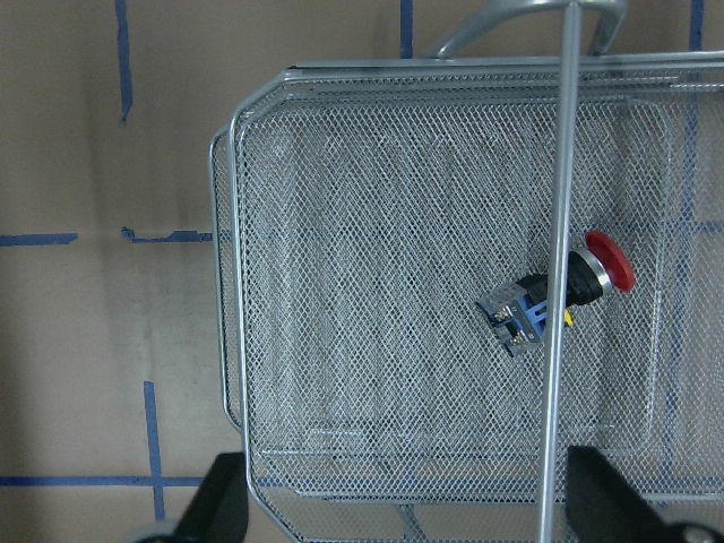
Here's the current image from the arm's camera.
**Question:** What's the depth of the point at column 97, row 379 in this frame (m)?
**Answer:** about 0.496 m

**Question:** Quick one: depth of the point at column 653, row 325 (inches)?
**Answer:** about 16.8 in

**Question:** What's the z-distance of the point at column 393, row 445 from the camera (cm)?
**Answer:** about 46.0 cm

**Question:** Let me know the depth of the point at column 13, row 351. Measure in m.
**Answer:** about 0.496 m

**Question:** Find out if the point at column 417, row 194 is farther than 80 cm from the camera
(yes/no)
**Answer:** no

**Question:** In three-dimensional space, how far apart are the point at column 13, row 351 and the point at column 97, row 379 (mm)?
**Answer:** about 85 mm

